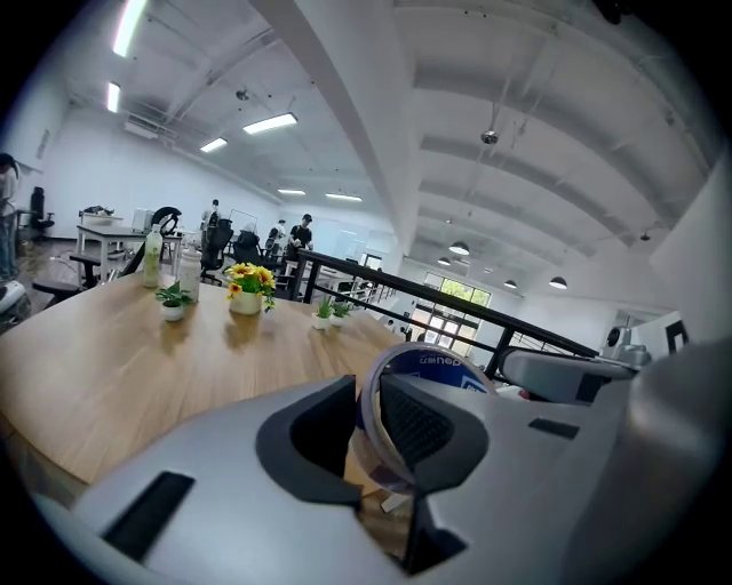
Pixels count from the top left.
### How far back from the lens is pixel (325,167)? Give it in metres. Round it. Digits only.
3.8

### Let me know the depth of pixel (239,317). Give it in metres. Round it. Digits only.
0.5

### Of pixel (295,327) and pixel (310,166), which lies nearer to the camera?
pixel (295,327)

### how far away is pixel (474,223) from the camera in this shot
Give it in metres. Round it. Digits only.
4.5

